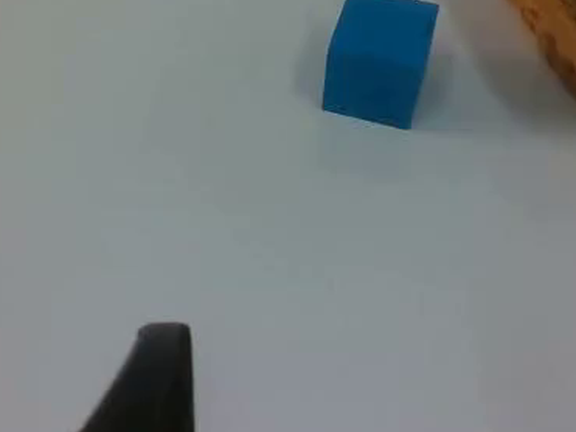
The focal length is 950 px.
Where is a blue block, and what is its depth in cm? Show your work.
Position in the image: (381, 41)
Edges: (329, 45), (424, 67)
Span in pixels = √((424 − 329)² + (67 − 45)²) = 98 px
Actual span ≈ 4.9 cm
Depth = focal length × actual span / span in pixels = 950 × 4.9 / 98 = 47.5 cm
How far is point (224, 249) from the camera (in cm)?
46.6
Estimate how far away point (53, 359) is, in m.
0.428
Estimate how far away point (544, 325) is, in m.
0.436
